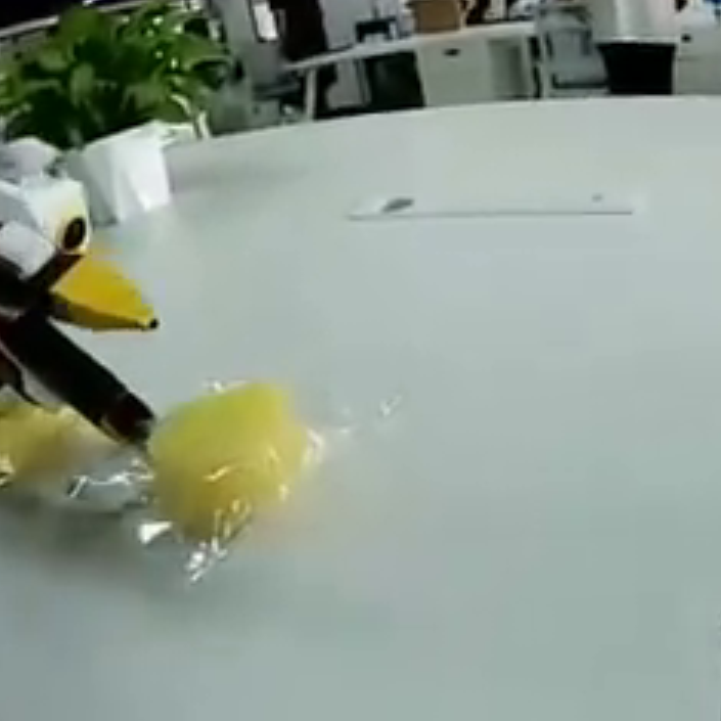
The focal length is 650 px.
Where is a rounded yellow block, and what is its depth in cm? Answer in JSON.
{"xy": [231, 452], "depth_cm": 29.3}
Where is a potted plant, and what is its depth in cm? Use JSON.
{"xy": [87, 90], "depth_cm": 77.3}
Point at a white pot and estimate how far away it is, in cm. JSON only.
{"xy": [124, 170], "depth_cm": 86.4}
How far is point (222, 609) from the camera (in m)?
0.255
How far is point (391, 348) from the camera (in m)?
0.420
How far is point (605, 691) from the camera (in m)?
0.182
